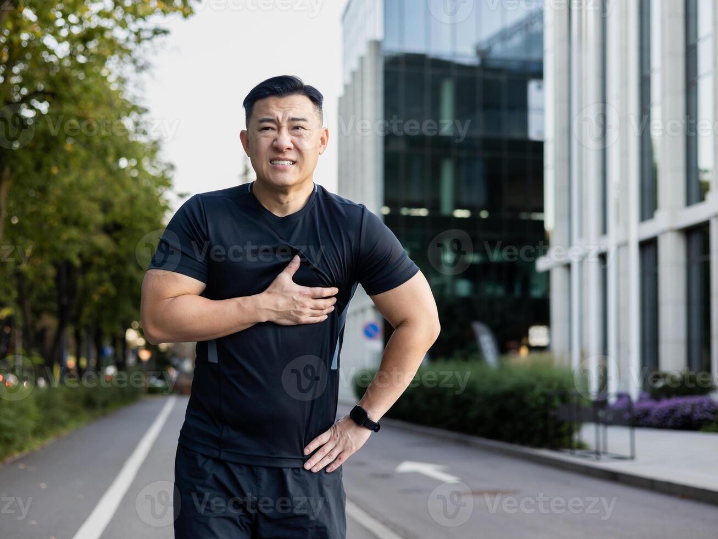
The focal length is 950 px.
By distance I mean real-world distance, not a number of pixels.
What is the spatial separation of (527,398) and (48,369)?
17.2 meters

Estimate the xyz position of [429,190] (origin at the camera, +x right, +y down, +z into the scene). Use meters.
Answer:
(3.43, -3.85, 46.44)

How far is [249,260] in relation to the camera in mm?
2718

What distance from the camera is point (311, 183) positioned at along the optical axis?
2863 millimetres

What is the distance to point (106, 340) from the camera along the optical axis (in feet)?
180

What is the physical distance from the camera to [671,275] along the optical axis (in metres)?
27.6

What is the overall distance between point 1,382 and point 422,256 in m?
30.5

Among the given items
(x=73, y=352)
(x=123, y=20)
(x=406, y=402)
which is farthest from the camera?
(x=73, y=352)

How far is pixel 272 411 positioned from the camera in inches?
105

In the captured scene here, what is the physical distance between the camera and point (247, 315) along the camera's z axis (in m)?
2.63

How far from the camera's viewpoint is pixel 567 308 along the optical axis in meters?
38.6

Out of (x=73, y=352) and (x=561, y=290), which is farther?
(x=73, y=352)

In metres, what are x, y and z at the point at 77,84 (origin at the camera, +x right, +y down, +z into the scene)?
(-4.62, -3.03, 15.50)

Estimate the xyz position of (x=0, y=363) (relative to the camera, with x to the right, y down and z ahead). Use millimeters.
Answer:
(-16661, 4376, 43869)

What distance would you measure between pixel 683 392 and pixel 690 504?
1471cm

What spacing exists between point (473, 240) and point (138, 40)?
3315 centimetres

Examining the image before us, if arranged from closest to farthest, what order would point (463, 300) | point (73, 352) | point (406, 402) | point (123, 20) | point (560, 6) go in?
point (123, 20) < point (406, 402) < point (560, 6) < point (463, 300) < point (73, 352)

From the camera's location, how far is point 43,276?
1141 inches

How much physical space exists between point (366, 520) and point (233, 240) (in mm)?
6624

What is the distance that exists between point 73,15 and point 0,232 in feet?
19.9

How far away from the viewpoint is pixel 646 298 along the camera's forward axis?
29882mm

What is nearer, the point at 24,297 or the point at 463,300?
the point at 24,297

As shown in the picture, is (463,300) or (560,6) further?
(463,300)
